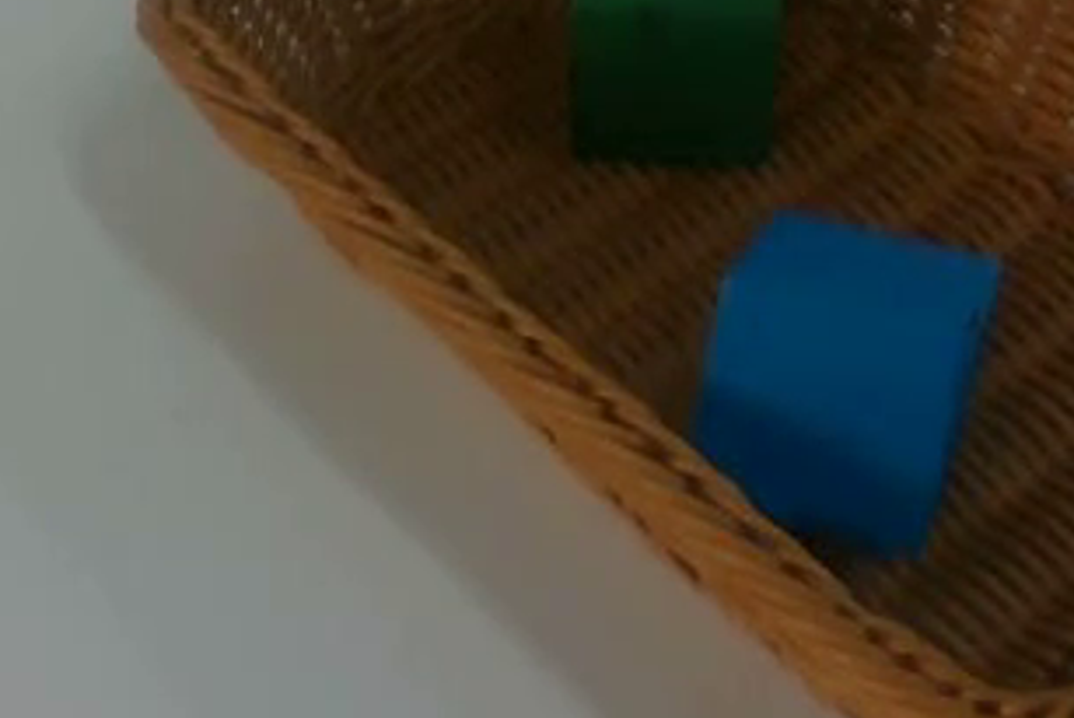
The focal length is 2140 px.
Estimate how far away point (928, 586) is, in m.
0.453
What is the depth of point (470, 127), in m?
0.549
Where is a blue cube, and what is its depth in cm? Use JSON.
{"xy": [844, 351], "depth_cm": 42.0}
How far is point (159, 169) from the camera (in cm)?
55.9
